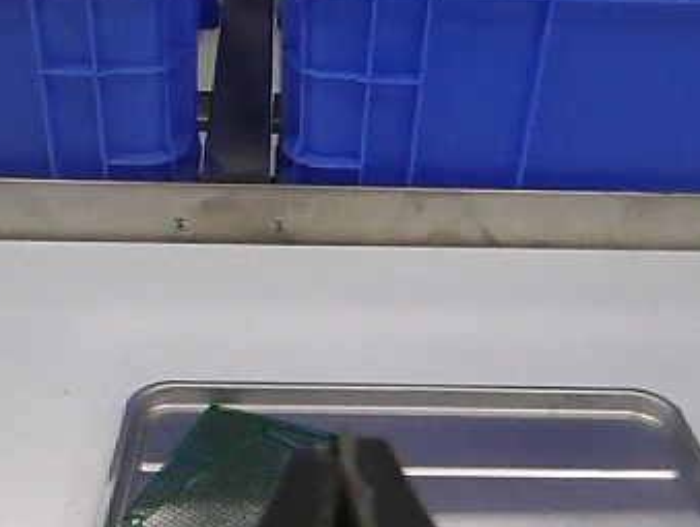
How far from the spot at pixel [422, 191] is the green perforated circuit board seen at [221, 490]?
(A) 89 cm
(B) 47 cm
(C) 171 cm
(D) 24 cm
(D) 24 cm
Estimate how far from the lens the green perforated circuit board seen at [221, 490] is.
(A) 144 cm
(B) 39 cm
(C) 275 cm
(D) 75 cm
(B) 39 cm
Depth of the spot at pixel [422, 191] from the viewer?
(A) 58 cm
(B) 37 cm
(A) 58 cm
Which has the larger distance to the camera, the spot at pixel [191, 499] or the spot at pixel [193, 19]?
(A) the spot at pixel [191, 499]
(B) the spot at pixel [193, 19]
(B) the spot at pixel [193, 19]
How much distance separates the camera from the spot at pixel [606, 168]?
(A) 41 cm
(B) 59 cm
(B) 59 cm
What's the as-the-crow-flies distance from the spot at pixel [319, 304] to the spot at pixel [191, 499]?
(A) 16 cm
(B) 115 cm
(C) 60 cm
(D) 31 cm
(A) 16 cm
